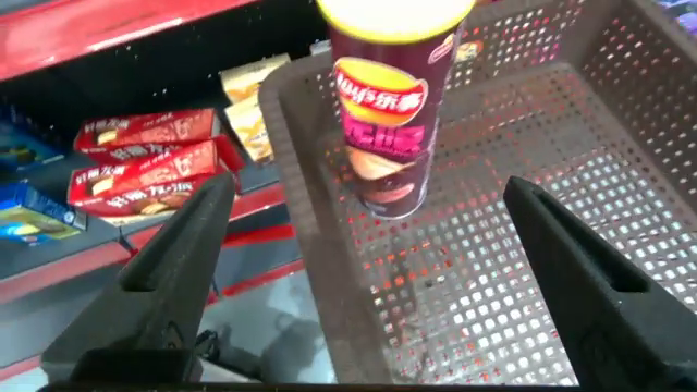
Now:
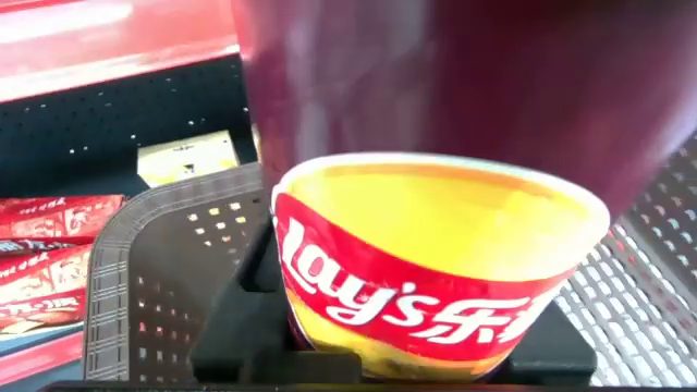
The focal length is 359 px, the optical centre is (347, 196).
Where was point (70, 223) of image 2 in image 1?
[180, 130]
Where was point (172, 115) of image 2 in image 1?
[241, 43]
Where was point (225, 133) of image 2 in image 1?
[286, 55]
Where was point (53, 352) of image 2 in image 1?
hidden
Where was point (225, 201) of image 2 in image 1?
[326, 72]
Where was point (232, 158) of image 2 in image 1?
hidden
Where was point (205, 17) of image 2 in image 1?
out of view
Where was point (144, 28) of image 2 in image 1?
out of view
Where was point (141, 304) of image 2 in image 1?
[289, 127]
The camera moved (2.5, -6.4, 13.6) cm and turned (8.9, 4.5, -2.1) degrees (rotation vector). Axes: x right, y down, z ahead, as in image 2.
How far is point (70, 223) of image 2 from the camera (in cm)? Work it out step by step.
Same point in image 1: (180, 130)
Lens distortion: small
Corrected for the turn = (180, 130) rotated by (-8.9, -4.5, 2.1) degrees = (149, 178)
Parallax in x = 149 - 70 = 79 px
Pixels from centre = 149 - 347 = -198 px
Depth = (focal length × move right - pixels from centre × move ahead) / parallax = (359 × 2.5 - (-198) × 13.6) / 79 = (897.5 - (-2692.8)) / 79 = 3590.3 / 79 = 45.4 cm
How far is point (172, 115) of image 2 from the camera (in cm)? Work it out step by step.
Same point in image 1: (241, 43)
Lens distortion: small
Corrected for the turn = (241, 43) rotated by (-8.9, -4.5, 2.1) degrees = (221, 98)
Parallax in x = 221 - 172 = 49 px
Pixels from centre = 221 - 347 = -126 px
Depth = (focal length × move right - pixels from centre × move ahead) / parallax = (359 × 2.5 - (-126) × 13.6) / 49 = (897.5 - (-1713.6)) / 49 = 2611.1 / 49 = 53.3 cm
